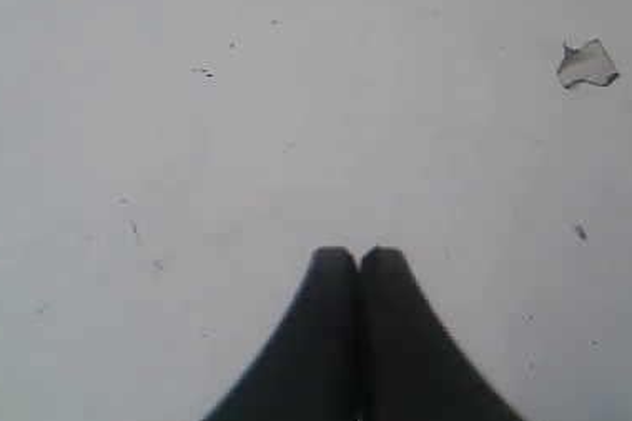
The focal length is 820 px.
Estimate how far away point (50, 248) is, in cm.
26.2
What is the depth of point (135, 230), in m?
0.26
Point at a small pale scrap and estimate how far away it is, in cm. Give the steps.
Position in the image: (587, 64)
Endpoints: (559, 65), (612, 62)
Apparent size = √((612 − 559)² + (65 − 62)²) = 53 px
Physical size ≈ 1.9 cm
Depth = focal length × physical size ÷ apparent size = 820 × 1.9 ÷ 53 = 29.4 cm
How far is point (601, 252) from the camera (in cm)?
24.6
